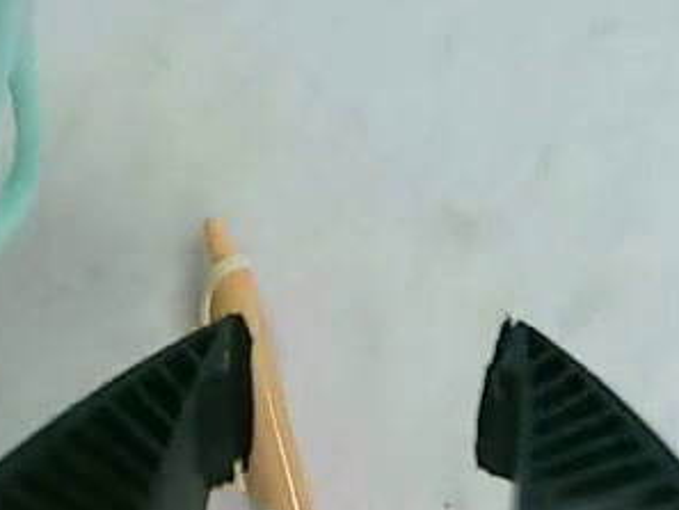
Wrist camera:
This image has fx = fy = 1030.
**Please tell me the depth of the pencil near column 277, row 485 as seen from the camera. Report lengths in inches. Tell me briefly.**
About 8.7 inches from the camera.

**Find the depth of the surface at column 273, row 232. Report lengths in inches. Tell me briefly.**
9.8 inches from the camera.

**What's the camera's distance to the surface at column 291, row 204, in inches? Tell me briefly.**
The camera is 9.9 inches from the surface at column 291, row 204.

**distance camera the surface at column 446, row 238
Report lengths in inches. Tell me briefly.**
Around 10.2 inches.

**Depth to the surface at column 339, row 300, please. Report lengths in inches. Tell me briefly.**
9.7 inches.

